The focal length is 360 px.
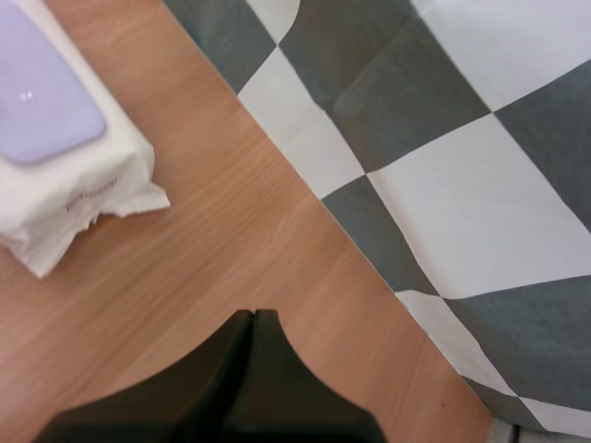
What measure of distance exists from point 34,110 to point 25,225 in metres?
0.075

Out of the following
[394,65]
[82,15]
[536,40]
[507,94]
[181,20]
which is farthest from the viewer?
[181,20]

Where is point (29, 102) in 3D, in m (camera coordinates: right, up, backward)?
(-0.174, 0.079, -0.229)

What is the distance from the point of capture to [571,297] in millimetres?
293

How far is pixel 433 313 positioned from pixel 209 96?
36.2 centimetres

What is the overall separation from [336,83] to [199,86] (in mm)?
161

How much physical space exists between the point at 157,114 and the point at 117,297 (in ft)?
0.594

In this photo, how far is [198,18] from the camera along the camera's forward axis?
38.2cm

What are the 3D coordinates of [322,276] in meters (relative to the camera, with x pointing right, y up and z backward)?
(0.029, -0.059, -0.413)

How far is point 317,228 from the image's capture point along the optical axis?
425 mm

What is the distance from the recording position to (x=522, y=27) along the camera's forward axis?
0.639ft

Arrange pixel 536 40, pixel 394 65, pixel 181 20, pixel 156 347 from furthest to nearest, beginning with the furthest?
pixel 181 20, pixel 156 347, pixel 394 65, pixel 536 40

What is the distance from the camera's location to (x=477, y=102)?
0.760 feet

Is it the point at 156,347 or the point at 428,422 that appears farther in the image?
the point at 428,422

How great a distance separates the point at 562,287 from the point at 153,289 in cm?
34.6

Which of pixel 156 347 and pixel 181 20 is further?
pixel 181 20

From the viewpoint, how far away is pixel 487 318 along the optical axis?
1.198ft

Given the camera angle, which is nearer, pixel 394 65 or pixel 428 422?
pixel 394 65

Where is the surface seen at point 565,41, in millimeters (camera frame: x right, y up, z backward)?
(142, 98, -188)

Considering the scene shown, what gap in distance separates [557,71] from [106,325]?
35.6 cm

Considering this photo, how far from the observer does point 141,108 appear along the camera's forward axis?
0.349 m

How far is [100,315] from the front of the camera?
289mm

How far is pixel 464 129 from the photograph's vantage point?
0.251 metres
